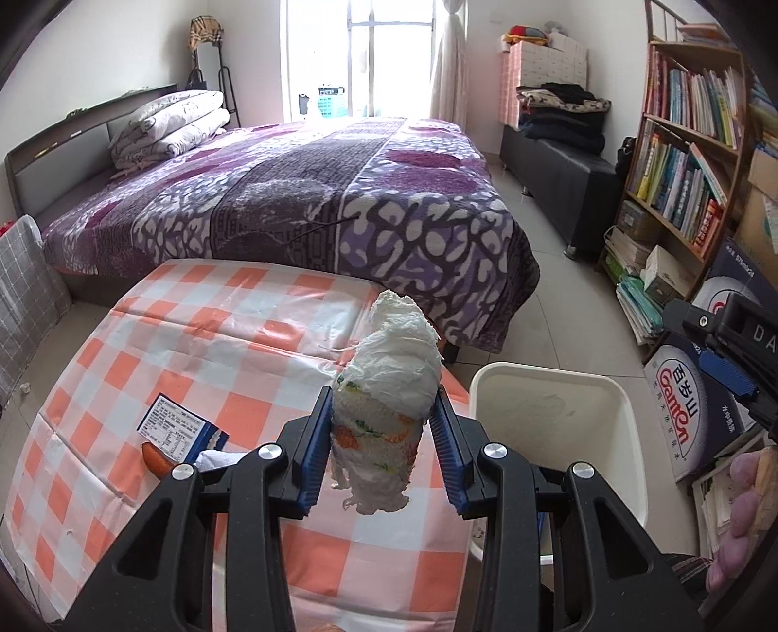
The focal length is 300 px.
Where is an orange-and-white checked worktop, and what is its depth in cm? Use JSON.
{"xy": [204, 350], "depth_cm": 32.1}
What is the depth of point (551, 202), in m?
1.111
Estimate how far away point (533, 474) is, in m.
0.065
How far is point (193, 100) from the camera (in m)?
1.117
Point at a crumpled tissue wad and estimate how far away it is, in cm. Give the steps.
Pixel: (389, 389)
Opposite edges: (334, 391), (429, 416)
Size in pixels = √((429 − 334)² + (416 − 391)²) = 98 px
Physical size ≈ 3.4 cm
Depth = focal length × physical size / size in pixels = 300 × 3.4 / 98 = 10.4 cm
